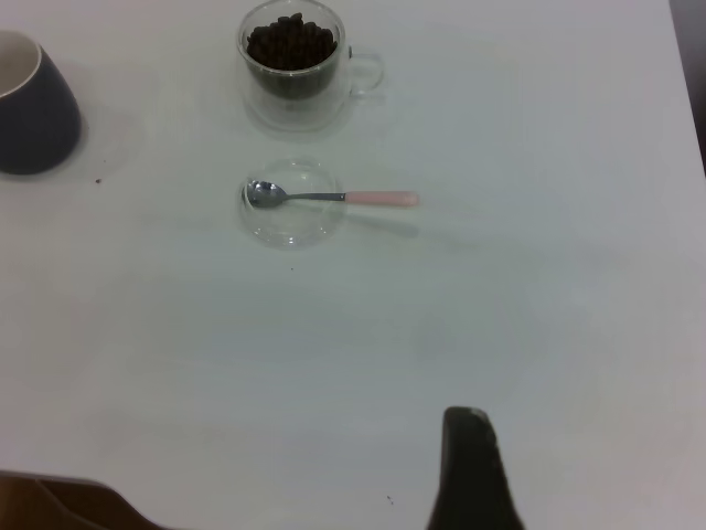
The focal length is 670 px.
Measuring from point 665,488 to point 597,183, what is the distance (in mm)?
249

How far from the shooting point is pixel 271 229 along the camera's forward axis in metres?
0.547

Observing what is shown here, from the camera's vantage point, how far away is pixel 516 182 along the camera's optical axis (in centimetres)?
56.9

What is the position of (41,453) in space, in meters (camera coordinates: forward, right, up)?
(0.459, -0.207, -0.123)

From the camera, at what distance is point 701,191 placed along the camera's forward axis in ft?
1.852

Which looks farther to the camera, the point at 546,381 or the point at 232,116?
the point at 232,116

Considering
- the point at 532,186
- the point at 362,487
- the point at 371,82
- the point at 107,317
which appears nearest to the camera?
the point at 362,487

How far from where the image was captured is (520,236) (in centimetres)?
54.3

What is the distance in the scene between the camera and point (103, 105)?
0.611 meters

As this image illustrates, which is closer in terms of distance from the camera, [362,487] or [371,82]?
[362,487]

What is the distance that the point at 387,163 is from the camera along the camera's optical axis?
1.901ft

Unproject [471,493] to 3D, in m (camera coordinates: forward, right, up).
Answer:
(0.094, 0.017, -0.031)

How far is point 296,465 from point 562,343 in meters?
0.212

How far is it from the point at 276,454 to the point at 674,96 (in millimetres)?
474

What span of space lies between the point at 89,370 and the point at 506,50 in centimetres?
46.8

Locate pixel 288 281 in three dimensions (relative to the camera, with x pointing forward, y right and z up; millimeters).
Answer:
(524, -46, -8)

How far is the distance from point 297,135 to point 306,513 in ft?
1.048

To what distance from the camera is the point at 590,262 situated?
53.2 cm

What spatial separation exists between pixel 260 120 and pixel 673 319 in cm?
37.6

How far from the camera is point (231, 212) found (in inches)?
21.84

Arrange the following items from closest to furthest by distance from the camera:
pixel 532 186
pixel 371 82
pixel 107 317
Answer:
pixel 107 317 → pixel 532 186 → pixel 371 82

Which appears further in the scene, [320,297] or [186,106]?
[186,106]

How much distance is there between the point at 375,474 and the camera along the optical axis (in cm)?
45.2
